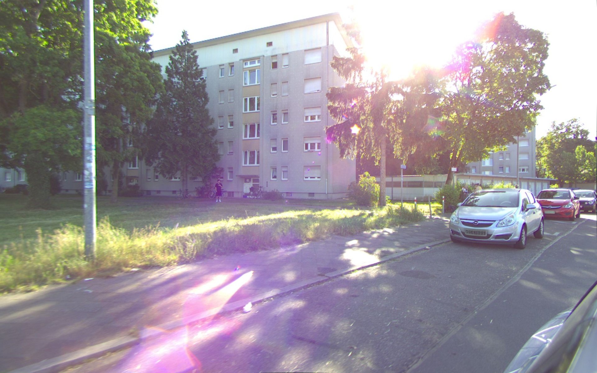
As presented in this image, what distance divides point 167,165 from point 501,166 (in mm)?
67628

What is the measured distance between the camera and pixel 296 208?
60.2 ft

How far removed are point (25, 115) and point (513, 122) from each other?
25643 mm

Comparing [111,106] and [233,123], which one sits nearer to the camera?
[111,106]

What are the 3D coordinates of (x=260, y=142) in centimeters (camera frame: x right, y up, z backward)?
(-335, 386, -3067)

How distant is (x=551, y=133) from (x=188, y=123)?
78864 mm

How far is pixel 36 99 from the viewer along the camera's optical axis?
61.7ft

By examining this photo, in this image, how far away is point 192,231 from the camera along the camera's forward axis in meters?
8.05

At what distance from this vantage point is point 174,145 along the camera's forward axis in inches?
1199

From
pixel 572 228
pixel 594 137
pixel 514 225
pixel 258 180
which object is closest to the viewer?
pixel 514 225

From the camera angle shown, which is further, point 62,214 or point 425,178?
point 425,178

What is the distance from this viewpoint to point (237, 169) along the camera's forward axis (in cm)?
3191

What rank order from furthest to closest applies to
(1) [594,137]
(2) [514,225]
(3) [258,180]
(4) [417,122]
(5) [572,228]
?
1. (1) [594,137]
2. (3) [258,180]
3. (4) [417,122]
4. (5) [572,228]
5. (2) [514,225]

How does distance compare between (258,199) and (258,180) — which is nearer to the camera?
(258,199)

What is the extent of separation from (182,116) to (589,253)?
1130 inches

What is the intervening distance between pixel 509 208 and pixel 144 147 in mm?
22192

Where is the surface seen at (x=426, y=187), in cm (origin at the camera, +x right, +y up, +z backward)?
(1140, -42, -2675)

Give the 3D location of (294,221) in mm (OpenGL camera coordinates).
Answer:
(4, -1251, -10487)

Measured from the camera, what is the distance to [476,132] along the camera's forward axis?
20392mm

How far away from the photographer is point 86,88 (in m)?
5.19

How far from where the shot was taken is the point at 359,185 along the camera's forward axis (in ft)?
67.1

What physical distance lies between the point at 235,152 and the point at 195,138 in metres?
5.67

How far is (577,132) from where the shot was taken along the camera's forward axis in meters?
60.8
